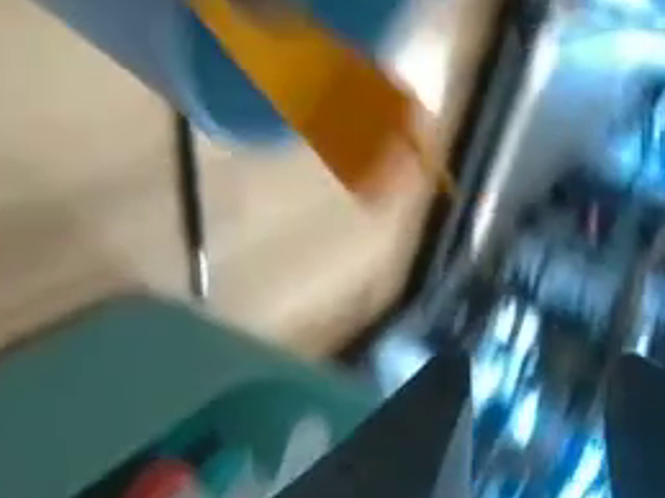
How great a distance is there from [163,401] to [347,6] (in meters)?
0.182

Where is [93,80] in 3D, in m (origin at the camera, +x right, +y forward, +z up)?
(-0.080, 0.302, 0.058)

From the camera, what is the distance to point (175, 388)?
32.5cm

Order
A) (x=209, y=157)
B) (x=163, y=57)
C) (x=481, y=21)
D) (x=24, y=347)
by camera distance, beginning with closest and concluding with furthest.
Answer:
(x=163, y=57), (x=24, y=347), (x=209, y=157), (x=481, y=21)

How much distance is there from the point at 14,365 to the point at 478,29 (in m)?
0.378

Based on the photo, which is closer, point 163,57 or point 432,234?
point 163,57

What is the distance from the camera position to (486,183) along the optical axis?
2.422ft

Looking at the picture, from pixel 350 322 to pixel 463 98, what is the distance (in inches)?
7.72

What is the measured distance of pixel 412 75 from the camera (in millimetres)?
514

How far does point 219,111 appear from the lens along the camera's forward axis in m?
0.172

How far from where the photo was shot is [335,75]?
0.165 m

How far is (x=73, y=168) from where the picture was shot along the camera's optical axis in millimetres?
317

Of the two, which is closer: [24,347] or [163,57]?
[163,57]

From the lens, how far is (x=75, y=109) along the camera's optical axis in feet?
0.992

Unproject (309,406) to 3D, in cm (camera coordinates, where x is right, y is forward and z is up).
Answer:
(-0.9, 40.2, -7.5)

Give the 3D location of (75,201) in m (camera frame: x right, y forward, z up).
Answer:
(-0.093, 0.328, 0.018)

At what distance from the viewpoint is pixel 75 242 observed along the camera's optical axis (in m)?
0.341

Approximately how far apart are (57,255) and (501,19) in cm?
37.7

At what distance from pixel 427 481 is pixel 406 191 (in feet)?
1.827

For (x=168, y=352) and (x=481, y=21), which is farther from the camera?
(x=481, y=21)

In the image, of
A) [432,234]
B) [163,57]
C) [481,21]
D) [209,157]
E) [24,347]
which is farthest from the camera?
[432,234]

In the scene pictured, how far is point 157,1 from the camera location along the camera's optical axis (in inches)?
5.25

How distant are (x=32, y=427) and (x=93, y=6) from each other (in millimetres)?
191
